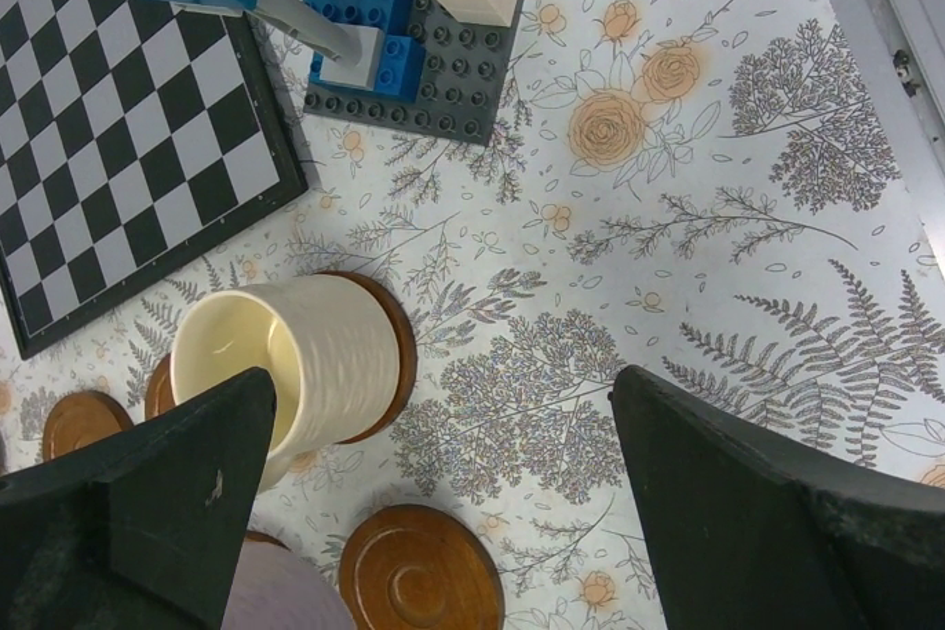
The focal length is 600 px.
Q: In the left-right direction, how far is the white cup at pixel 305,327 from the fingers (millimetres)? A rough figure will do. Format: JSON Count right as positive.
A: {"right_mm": -68}
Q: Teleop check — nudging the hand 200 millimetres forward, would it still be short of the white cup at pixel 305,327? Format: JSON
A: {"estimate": false}
